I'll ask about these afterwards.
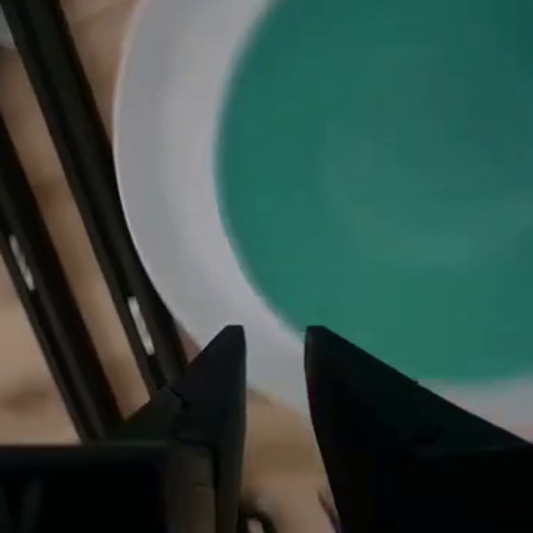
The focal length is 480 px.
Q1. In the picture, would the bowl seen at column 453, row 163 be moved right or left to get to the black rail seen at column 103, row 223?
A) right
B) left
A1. B

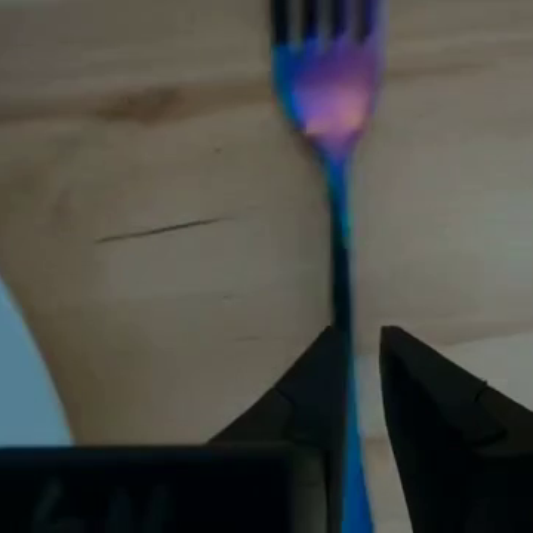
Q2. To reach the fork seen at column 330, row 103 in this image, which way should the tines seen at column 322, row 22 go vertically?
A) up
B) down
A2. B

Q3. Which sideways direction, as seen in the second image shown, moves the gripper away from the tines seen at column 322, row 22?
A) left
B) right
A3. B

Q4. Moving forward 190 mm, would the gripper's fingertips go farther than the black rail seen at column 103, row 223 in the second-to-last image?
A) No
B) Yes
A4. B

